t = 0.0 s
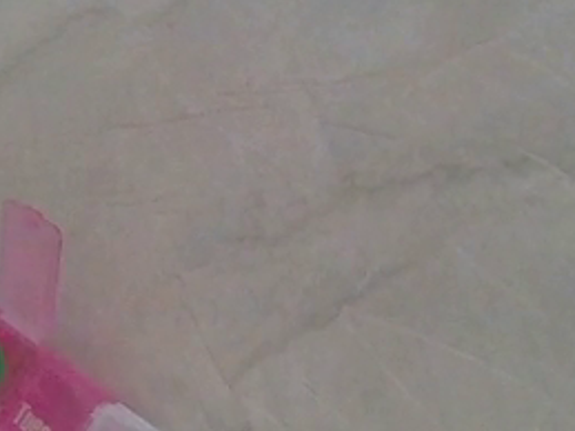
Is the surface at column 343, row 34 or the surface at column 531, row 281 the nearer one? surface at column 531, row 281
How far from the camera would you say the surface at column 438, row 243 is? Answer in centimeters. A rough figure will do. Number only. 26
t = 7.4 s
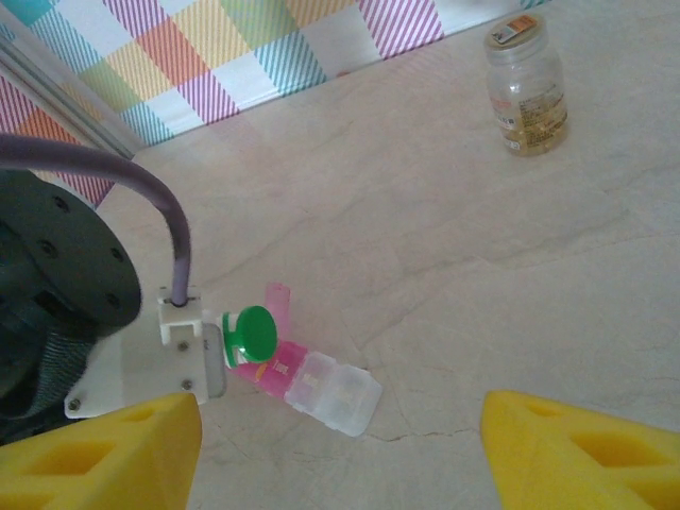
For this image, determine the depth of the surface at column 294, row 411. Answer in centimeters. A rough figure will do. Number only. 30
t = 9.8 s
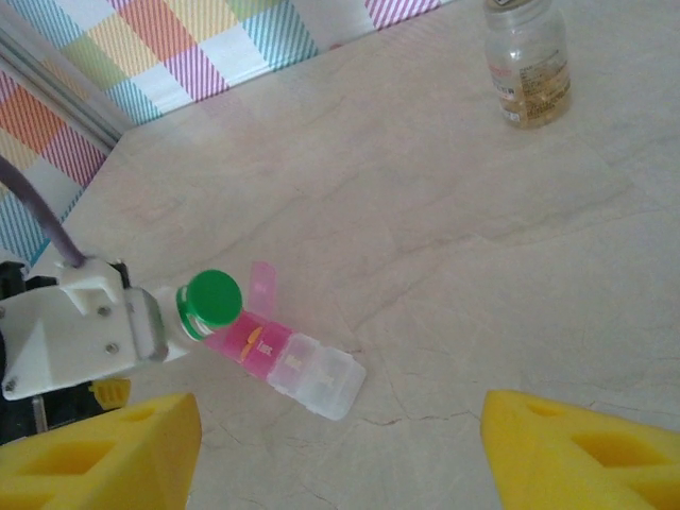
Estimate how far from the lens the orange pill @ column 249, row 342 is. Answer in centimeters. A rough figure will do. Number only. 30
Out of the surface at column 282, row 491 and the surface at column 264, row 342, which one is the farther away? surface at column 264, row 342
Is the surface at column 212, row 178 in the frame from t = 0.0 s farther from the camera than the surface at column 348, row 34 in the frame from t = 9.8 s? No
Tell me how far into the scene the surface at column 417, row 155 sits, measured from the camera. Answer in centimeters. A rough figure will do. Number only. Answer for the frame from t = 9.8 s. 37
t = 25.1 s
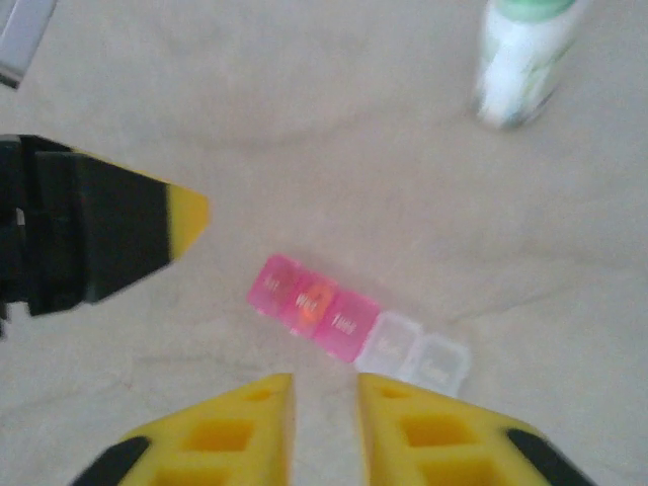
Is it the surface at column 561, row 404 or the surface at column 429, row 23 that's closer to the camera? surface at column 561, row 404
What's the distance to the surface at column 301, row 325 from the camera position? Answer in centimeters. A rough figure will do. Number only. 26
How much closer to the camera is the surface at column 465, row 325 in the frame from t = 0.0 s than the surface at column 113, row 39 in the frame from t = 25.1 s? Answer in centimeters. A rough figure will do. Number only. 19
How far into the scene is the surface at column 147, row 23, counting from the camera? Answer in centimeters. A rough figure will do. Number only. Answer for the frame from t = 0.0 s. 33
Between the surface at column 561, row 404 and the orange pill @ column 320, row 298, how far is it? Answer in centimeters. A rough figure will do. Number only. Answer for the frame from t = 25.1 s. 15
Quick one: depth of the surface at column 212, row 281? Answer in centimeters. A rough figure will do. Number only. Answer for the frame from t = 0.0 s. 28
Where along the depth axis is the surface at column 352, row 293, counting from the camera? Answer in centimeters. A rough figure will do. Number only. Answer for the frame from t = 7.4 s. 34
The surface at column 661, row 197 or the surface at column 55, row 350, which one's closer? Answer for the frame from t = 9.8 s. surface at column 55, row 350
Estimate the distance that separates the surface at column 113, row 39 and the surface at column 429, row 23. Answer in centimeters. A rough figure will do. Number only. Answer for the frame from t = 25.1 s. 34
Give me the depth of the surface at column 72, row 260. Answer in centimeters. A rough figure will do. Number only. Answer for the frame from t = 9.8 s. 20
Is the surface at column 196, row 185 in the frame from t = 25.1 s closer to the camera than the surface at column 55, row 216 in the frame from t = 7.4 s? No
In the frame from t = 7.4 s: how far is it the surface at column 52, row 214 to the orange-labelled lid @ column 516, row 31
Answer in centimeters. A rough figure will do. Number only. 29
